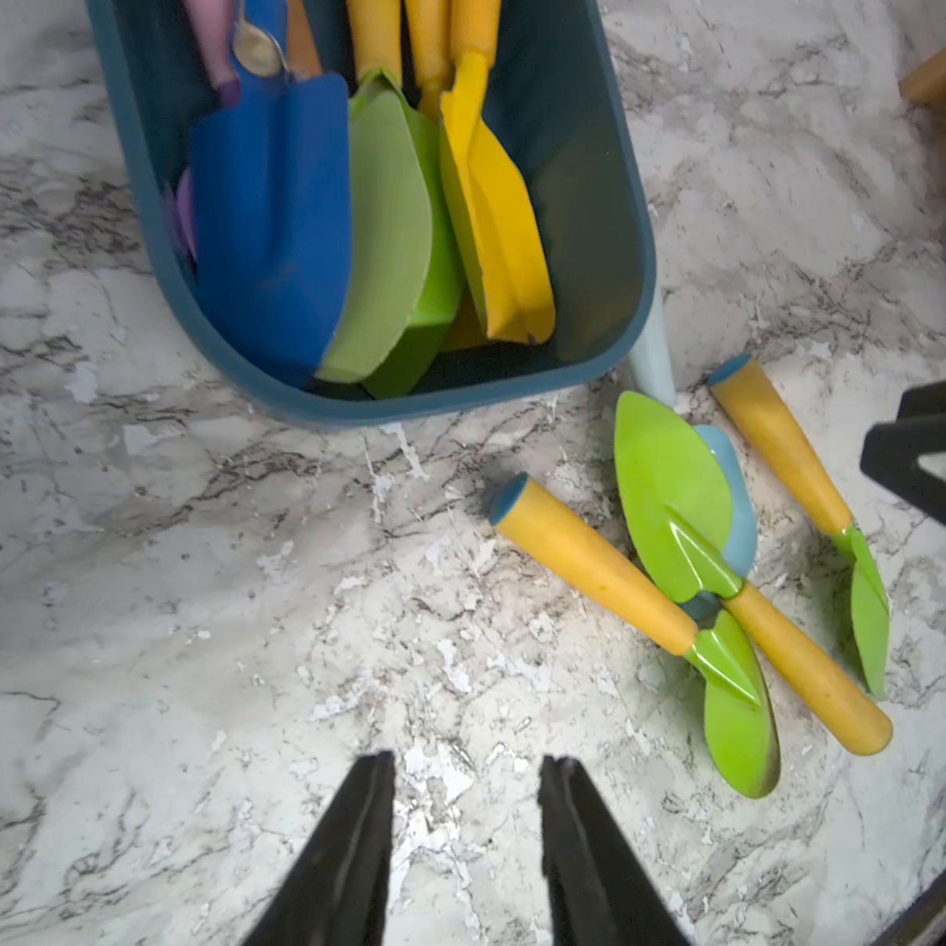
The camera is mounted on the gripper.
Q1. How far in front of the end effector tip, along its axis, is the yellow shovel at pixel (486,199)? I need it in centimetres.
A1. 18.3

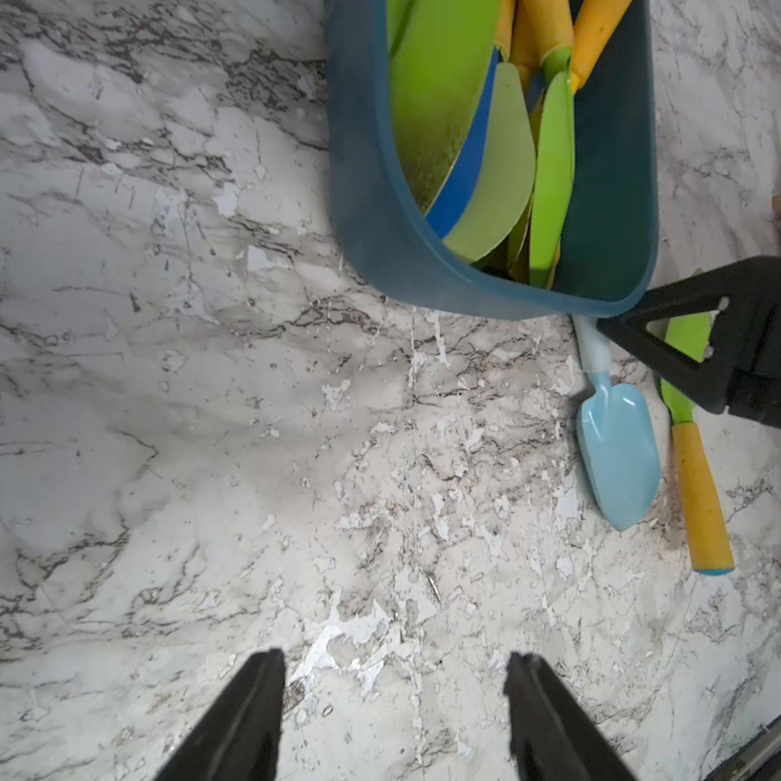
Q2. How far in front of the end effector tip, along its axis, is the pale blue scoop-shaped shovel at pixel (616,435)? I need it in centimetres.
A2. 19.9

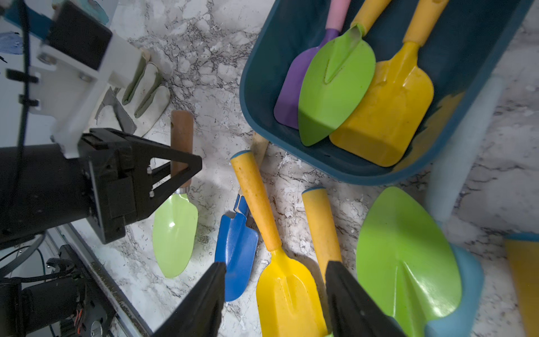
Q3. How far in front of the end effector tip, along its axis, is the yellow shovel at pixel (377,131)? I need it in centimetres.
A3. 11.0

